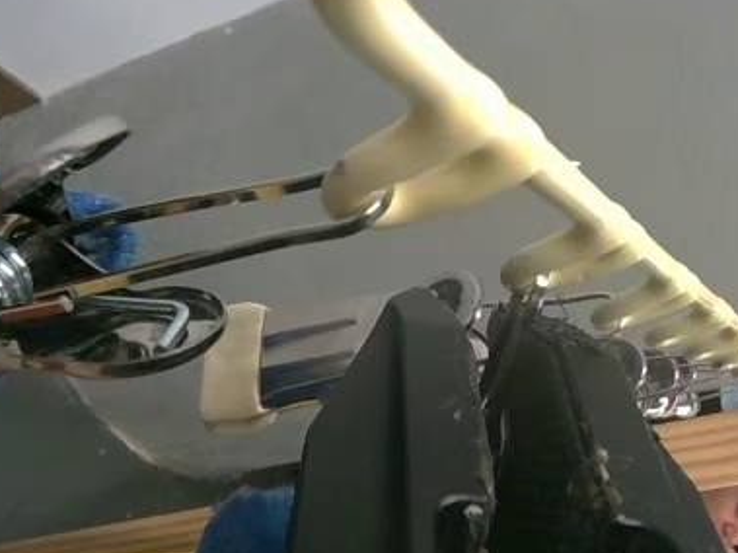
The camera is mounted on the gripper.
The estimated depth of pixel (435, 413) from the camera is 3 inches.
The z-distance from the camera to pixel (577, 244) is 4 inches.
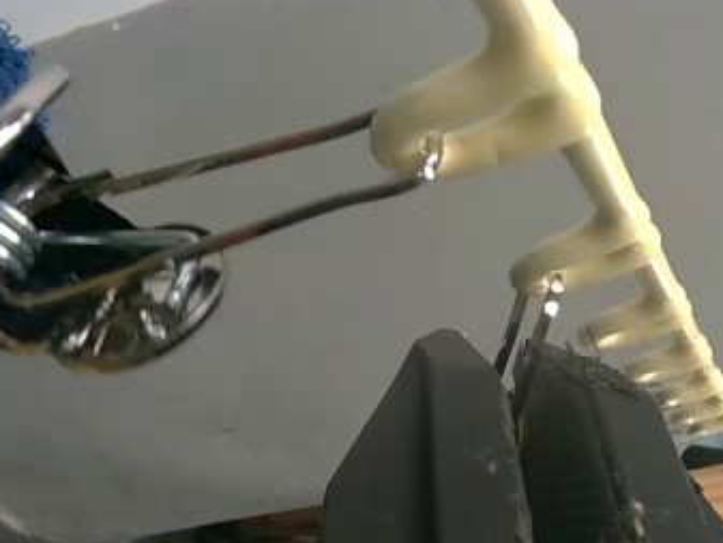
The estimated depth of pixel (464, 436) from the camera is 3 inches.
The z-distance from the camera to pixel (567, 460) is 3 inches.
